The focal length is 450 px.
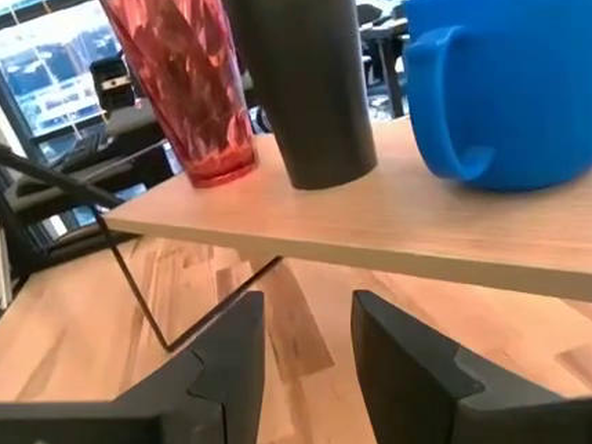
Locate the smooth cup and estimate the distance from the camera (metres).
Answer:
(304, 80), 0.255 metres

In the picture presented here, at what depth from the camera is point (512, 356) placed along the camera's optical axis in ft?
1.034

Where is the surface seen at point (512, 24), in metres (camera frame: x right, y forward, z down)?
(0.077, 0.164, -0.070)

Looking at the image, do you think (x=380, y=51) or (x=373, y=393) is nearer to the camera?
(x=373, y=393)

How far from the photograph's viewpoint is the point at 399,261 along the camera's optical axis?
19.0cm

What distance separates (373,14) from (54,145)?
2.759 m

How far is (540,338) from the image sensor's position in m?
0.323

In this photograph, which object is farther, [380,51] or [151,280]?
[380,51]

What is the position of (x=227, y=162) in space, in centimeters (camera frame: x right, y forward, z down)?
(-5.5, 35.2, -4.7)

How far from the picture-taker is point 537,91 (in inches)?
6.84

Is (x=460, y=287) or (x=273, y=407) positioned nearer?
(x=273, y=407)

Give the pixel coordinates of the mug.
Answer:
(525, 87)

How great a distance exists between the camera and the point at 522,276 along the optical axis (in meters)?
0.160

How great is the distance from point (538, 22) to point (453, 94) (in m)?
0.035

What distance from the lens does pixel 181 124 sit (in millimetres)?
336

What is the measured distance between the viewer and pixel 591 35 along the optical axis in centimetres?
16.5

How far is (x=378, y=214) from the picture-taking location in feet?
0.749

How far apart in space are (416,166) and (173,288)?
36.9 centimetres

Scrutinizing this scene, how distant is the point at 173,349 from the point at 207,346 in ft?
1.260
